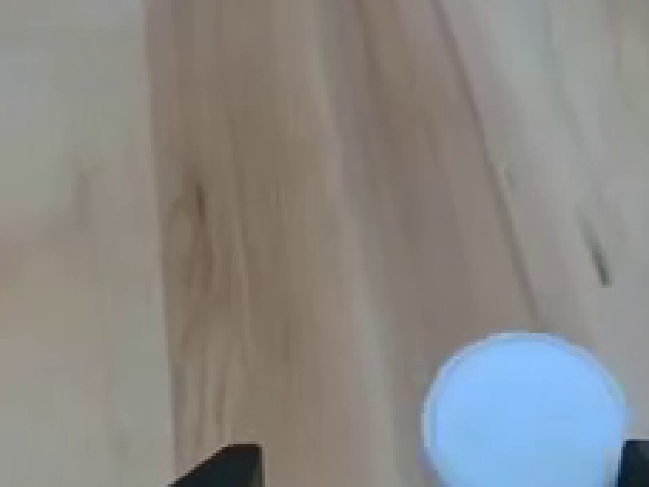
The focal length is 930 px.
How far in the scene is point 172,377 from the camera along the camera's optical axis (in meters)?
0.192

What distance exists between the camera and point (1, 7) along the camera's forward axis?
0.858ft

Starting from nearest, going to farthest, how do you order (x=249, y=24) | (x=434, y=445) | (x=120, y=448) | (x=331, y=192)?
(x=434, y=445), (x=120, y=448), (x=331, y=192), (x=249, y=24)

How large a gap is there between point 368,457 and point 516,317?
0.142ft

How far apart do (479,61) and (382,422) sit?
0.099 m

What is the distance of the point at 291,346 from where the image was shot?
0.631 ft

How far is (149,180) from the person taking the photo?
0.728 ft

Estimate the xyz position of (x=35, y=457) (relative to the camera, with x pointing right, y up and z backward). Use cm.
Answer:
(-5.8, -4.3, -18.5)

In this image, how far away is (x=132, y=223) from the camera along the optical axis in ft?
0.706

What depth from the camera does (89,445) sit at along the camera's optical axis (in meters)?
0.185

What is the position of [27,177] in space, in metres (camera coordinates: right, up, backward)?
(-0.071, 0.015, -0.226)

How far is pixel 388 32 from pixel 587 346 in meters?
0.100

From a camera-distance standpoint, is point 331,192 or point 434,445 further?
point 331,192

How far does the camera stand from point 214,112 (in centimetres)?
23.1

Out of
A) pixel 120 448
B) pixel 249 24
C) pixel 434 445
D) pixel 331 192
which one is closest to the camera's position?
pixel 434 445

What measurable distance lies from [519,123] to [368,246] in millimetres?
48

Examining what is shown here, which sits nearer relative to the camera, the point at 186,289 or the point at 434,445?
the point at 434,445

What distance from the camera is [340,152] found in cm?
22.0

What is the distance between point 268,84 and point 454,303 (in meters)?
0.078

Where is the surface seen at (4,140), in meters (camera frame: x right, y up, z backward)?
(-0.079, 0.025, -0.234)

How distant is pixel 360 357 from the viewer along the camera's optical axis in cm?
18.9
